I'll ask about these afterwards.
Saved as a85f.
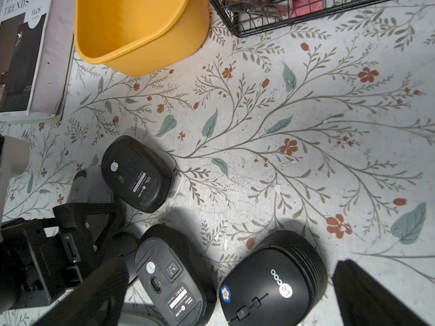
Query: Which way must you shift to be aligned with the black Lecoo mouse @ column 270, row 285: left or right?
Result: Right, judging by the image.
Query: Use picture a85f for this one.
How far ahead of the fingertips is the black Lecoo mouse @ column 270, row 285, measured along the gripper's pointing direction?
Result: 4.7 centimeters.
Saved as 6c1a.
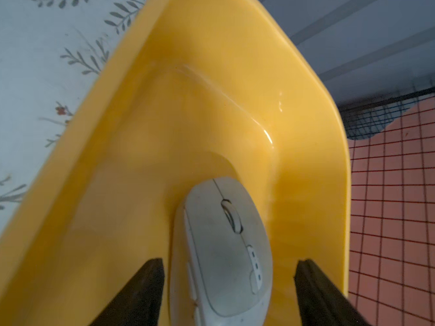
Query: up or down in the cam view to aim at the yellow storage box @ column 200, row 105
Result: Shift up.
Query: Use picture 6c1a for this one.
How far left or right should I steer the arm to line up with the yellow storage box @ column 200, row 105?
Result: I'd say 2.3 centimeters to the left.
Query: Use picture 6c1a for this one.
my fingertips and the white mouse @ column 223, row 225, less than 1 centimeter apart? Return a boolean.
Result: False
